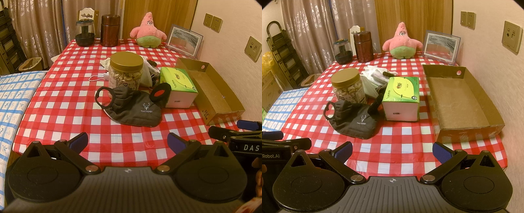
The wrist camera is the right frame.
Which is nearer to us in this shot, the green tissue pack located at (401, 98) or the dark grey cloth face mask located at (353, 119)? Closer: the green tissue pack
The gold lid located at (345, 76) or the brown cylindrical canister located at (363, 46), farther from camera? The brown cylindrical canister is farther.
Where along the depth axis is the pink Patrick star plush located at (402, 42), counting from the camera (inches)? It's about 23.3 in away.
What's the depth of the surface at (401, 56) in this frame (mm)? The depth is 653 mm.
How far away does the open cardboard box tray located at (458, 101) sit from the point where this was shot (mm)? Its depth is about 386 mm.
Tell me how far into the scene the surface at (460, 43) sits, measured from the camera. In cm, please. 53.8 cm from the camera.
